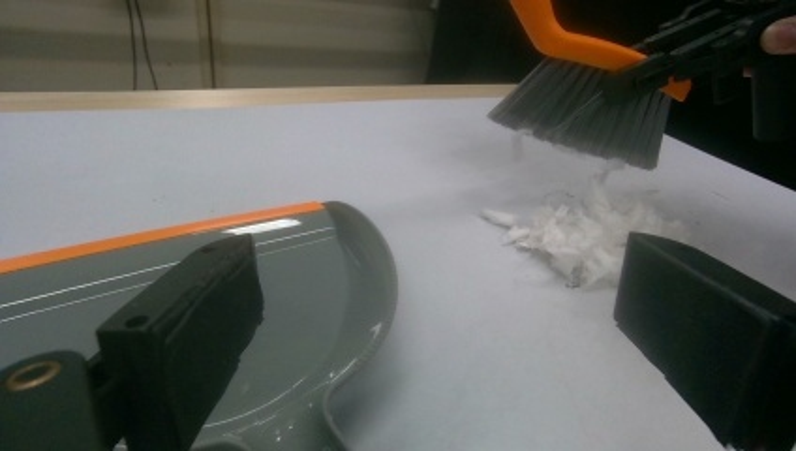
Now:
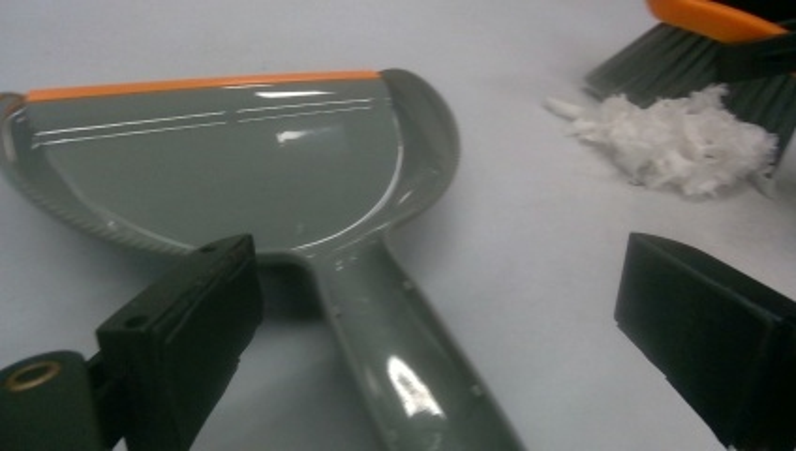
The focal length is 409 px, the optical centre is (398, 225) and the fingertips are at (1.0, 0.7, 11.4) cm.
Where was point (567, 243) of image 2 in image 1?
[513, 361]
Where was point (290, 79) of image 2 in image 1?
[241, 221]
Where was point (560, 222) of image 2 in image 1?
[504, 339]
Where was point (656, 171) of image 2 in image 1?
[588, 270]
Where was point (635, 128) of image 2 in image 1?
[563, 234]
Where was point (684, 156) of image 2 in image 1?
[609, 254]
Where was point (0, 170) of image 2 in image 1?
out of view
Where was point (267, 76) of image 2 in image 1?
[218, 219]
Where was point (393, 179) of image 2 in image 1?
[339, 319]
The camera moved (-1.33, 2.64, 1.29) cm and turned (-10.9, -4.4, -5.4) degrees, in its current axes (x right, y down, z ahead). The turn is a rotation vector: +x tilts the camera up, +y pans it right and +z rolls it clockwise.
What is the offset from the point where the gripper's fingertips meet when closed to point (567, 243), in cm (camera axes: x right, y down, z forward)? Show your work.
In image 1: (513, 361)
Lens distortion: small
Corrected for the turn = (513, 361) rotated by (10.9, 4.4, 5.4) degrees = (532, 292)
Parallax in y = 292 - 243 = 49 px
Pixels from centre = 292 - 225 = 67 px
Depth = (focal length * move down - pixels from centre * move ahead) / parallax = (409 * 2.64 - 67 * 1.29) / 49 = (1079.76 - 86.43) / 49 = 993.33 / 49 = 20.3 cm
Right of the camera = (x - centre x) * depth / focal length = (567 - 398) * 20.3 / 409 = 8.4 cm
Down from the camera = (y - centre y) * depth / focal length = (243 - 225) * 20.3 / 409 = 0.9 cm
Offset = (right, down, depth) - fingertips = (8.4, 0.9, 20.3) - (1.0, 0.7, 11.4) = (7.4, 0.2, 8.9) cm
Between the fingers? no
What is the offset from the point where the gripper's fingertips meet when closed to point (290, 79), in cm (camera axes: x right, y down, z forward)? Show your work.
In image 1: (241, 221)
Lens distortion: small
Corrected for the turn = (241, 221) rotated by (10.9, 4.4, 5.4) degrees = (278, 130)
Parallax in y = 130 - 79 = 51 px
Pixels from centre = 130 - 225 = -95 px
Depth = (focal length * move down - pixels from centre * move ahead) / parallax = (409 * 2.64 - (-95) * 1.29) / 51 = (1079.76 - (-122.55)) / 51 = 1202.31 / 51 = 23.6 cm
Right of the camera = (x - centre x) * depth / focal length = (290 - 398) * 23.6 / 409 = -6.2 cm
Down from the camera = (y - centre y) * depth / focal length = (79 - 225) * 23.6 / 409 = -8.4 cm
Offset = (right, down, depth) - fingertips = (-6.2, -8.4, 23.6) - (1.0, 0.7, 11.4) = (-7.2, -9.1, 12.2) cm
Between the fingers? no
